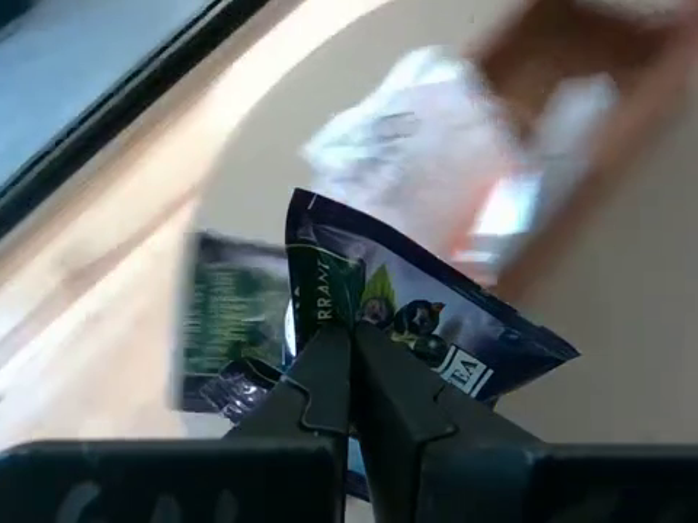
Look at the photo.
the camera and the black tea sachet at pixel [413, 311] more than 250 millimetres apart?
No
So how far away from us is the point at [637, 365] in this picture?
194 millimetres
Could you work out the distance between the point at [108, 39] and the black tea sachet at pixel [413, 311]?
2126 millimetres
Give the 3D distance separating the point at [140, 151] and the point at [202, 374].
235 millimetres
